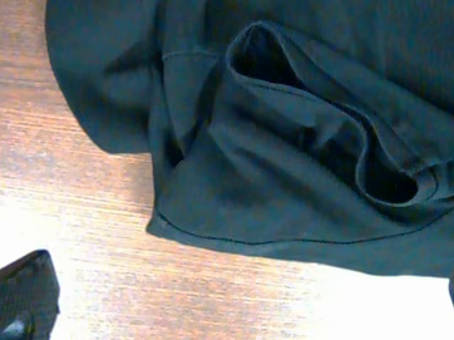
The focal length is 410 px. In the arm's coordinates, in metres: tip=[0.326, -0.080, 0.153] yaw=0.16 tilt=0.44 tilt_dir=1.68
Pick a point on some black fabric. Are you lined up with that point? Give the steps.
Black fabric: pixel (383, 118)
Where the gripper would land: (249, 180)
Error right in the image ≈ 0.078 m
Error up in the image ≈ 0.037 m
Image right, in the arm's axes = (cos(yaw), sin(yaw)) = (cos(0.16), sin(0.16)) = (0.987, 0.159)
Image up, in the arm's axes = (-sin(yaw), cos(yaw)) = (-0.159, 0.987)
Move = error right × image right + error up × image up = 0.078 × (0.987, 0.159) + 0.037 × (-0.159, 0.987) = (0.071, 0.049) m
Target = tip + move = (0.326, -0.080) + (0.071, 0.049) = (0.397, -0.031) m
Length of the move = √(0.071² + 0.049²) = 0.086 m
Lined up (within 0.02 m)? 0.086 ≥ 0.02, so no
